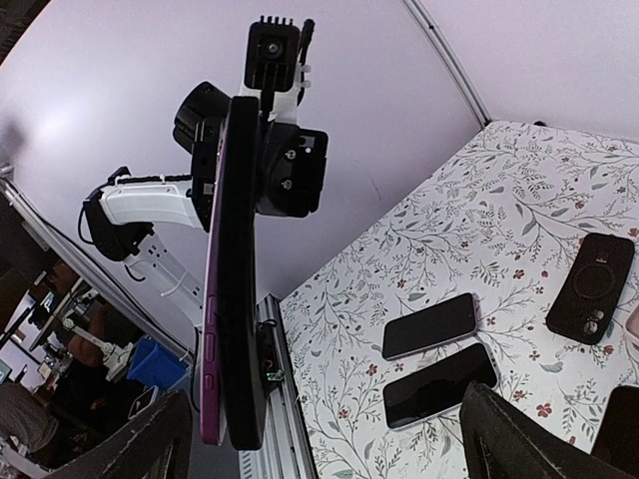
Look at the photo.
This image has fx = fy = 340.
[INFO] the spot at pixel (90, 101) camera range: 59.1 cm
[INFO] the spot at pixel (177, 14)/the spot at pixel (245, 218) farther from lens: The spot at pixel (177, 14)
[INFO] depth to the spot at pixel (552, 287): 35.7 cm
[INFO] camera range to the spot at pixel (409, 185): 83.5 cm
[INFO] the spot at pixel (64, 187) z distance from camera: 63.5 cm
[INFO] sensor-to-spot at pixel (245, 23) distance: 62.0 cm
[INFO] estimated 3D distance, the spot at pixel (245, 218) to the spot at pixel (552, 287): 40.0 cm
